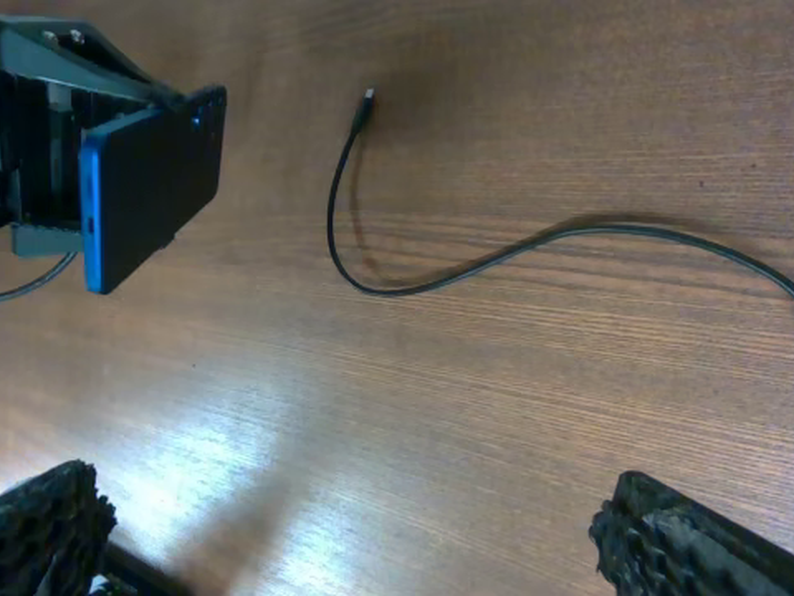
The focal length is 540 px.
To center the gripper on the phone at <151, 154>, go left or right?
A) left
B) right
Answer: A) left
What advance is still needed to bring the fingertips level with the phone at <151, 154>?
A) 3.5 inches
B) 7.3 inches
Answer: B) 7.3 inches
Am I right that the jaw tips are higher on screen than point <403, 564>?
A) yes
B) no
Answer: A) yes
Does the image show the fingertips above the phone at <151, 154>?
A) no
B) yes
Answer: A) no
